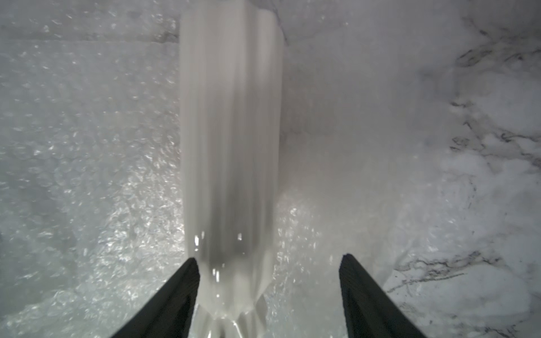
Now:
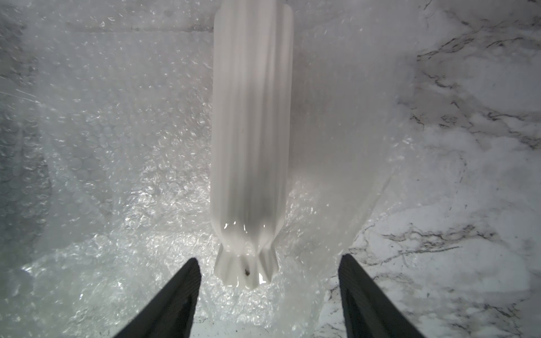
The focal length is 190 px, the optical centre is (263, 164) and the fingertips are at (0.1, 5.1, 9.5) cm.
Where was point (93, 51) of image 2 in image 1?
[36, 66]
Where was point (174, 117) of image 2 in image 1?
[148, 148]
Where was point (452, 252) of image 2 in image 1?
[457, 279]
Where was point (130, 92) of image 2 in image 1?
[90, 118]
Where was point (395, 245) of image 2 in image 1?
[399, 275]
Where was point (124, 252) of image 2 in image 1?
[96, 306]
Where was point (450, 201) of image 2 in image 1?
[457, 228]
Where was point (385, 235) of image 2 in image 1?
[389, 266]
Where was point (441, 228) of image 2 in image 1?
[447, 255]
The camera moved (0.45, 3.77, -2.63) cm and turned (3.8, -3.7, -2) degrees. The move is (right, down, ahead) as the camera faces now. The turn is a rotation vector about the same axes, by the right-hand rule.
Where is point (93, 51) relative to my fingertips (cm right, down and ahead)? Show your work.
Same point in image 1: (36, 66)
Lens distortion: small, but non-square pixels can throw off triangulation
Depth ≈ 18.8 cm
Right of the camera ≈ -16.8 cm
Down from the camera ≈ -10.4 cm
From the fingertips = (right, down, depth) - fingertips = (-16.8, -10.4, 18.8) - (0.1, 5.1, 9.5) = (-16.9, -15.5, 9.3) cm
Between the fingers? no
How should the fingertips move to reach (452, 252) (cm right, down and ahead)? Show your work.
Same point in image 1: (457, 279)
Lens distortion: small
With the camera's turn undone = (457, 279) rotated by (-3.8, 3.7, 2) degrees = (489, 314)
Disparity in y = 314 - 252 = 62 px
Pixels from centre = 314 - 164 = 150 px
Depth = (focal length * move down - pixels from centre * move ahead) / disparity = (190 * 3.77 - 150 * (-2.63)) / 62 = (716.3 - (-394.5)) / 62 = 1110.8 / 62 = 17.9 cm
Right of the camera ≈ 18.0 cm
Down from the camera ≈ 7.8 cm
From the fingertips = (right, down, depth) - fingertips = (18.0, 7.8, 17.9) - (0.1, 5.1, 9.5) = (17.9, 2.7, 8.4) cm
Between the fingers? no
